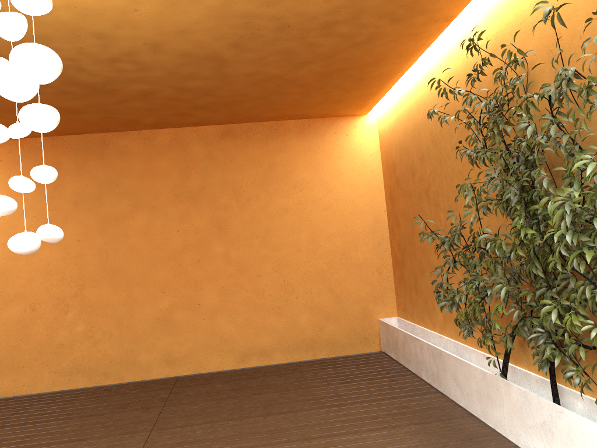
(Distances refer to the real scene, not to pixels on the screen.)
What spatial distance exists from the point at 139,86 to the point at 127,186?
6.02 feet

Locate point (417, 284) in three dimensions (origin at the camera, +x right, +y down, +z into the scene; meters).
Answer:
(1.31, 0.66, 5.67)

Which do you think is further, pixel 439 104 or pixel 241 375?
pixel 241 375

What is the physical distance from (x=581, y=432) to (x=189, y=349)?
180 inches

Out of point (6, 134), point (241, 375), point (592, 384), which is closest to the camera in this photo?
point (6, 134)

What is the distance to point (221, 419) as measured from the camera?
4.37m

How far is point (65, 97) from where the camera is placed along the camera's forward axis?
484 centimetres

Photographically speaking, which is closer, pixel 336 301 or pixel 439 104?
pixel 439 104

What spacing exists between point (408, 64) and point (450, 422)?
3.13 meters

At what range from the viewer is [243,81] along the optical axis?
4866 millimetres

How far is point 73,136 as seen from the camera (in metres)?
6.22

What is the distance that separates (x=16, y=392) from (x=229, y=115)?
4.05 metres

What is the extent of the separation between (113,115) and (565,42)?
14.5 ft

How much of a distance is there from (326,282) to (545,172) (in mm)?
3662

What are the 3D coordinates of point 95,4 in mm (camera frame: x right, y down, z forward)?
(-1241, -1345, 3167)

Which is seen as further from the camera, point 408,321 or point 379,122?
point 379,122

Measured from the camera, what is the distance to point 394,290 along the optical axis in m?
6.55

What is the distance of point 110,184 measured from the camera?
6.24 metres

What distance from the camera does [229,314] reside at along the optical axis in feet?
20.7

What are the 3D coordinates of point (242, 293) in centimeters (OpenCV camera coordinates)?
(-68, 85, 634)

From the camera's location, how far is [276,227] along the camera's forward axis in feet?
21.1

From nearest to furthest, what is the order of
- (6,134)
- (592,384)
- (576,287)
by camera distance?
(6,134), (576,287), (592,384)

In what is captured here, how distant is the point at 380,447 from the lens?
3466mm
